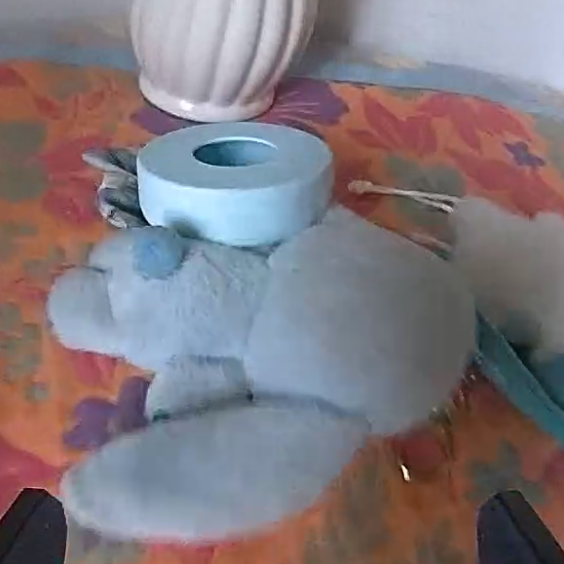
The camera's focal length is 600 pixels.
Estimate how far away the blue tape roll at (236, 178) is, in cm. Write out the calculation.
Real size: about 6.2 cm
Edges: (137, 185), (332, 185)
Apparent size = 332 - 137 = 195 px
Distance from the camera = focal length * real size / apparent size = 600 * 6.2 / 195 = 19.1 cm
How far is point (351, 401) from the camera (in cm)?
15.4
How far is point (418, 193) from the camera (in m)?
0.282
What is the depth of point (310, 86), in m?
0.325
